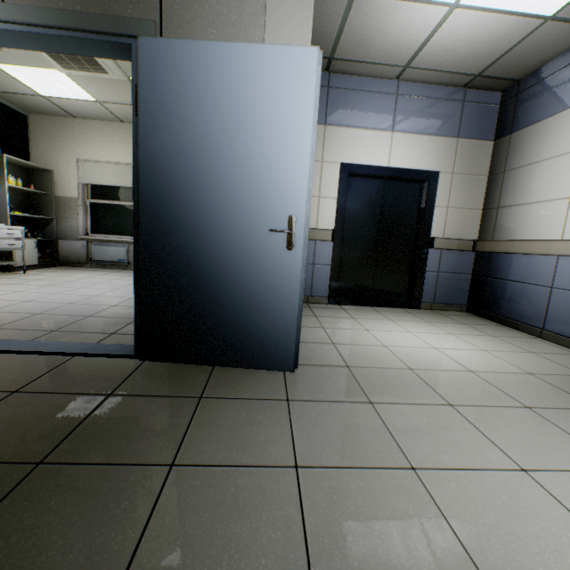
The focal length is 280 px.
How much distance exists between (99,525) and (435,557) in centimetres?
104

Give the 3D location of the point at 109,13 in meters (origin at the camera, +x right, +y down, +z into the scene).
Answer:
(-1.08, -1.67, 1.75)

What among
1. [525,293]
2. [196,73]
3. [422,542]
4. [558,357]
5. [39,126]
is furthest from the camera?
[39,126]

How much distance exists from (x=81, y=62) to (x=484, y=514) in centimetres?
613

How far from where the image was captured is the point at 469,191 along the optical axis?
4355 mm

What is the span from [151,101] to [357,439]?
222cm

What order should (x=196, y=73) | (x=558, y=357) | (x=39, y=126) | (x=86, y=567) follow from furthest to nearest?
(x=39, y=126) > (x=558, y=357) > (x=196, y=73) > (x=86, y=567)

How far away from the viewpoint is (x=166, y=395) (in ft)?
5.33

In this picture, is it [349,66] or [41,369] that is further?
[349,66]

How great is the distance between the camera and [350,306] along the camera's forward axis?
439 centimetres

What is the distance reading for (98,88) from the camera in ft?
16.0

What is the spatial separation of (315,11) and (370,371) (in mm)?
3588

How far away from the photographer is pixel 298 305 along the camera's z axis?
6.22 feet

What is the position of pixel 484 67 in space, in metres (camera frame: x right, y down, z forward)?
(2.55, -2.78, 3.64)

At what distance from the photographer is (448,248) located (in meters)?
4.42

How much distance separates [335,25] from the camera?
312 cm

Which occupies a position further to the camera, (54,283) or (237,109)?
(54,283)

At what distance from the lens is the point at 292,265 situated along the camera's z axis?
6.09ft

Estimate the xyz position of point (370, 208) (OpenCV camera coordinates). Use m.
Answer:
(1.33, -1.18, 4.41)

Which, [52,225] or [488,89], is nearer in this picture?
[488,89]

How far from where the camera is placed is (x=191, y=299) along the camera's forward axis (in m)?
1.91

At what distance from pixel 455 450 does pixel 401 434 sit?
238 mm

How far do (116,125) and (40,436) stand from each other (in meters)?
7.17
